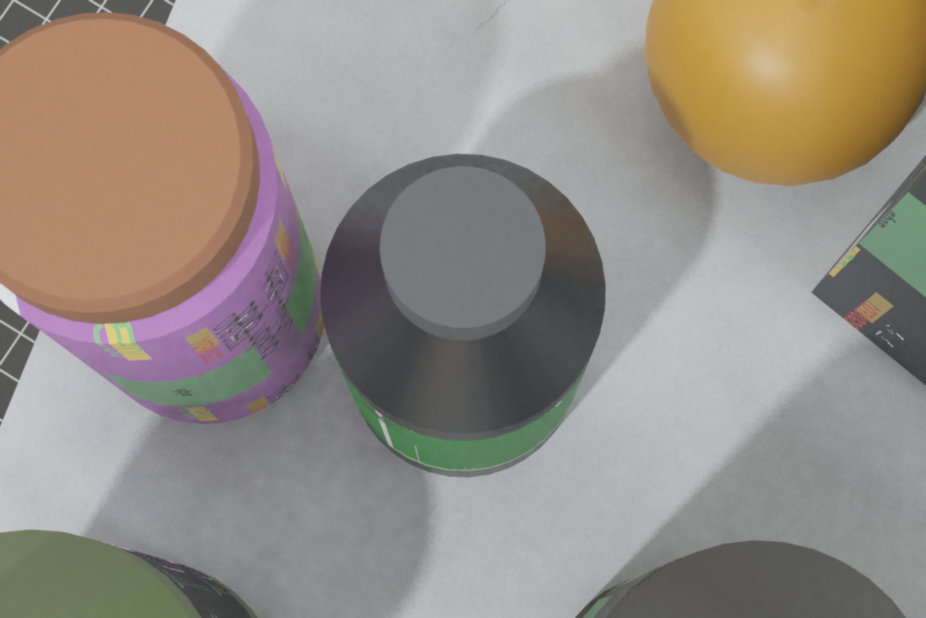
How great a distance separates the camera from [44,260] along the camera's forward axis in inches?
11.83

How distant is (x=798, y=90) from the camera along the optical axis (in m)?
0.393

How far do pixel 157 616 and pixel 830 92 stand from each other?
193 mm

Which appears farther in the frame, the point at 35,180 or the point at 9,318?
the point at 9,318

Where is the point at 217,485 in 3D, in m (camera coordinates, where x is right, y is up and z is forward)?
(-0.062, -0.045, 0.435)

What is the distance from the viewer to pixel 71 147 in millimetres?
304

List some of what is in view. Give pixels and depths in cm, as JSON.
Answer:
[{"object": "bottle", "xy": [463, 310], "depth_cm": 30.9}]

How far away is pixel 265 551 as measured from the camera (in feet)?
1.417

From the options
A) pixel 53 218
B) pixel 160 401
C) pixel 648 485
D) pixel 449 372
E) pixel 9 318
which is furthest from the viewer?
pixel 9 318

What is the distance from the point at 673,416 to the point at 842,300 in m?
0.051

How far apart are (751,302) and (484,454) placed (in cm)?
9.6

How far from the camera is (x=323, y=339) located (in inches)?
17.41

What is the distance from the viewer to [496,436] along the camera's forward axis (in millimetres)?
358

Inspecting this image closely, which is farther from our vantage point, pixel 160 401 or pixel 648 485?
pixel 648 485

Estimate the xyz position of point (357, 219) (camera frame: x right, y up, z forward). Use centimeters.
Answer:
(-2.1, 1.8, 34.8)

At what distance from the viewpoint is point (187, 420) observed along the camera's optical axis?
42.7cm

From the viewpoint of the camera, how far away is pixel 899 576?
430 mm

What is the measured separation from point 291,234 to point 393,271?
4.7 cm
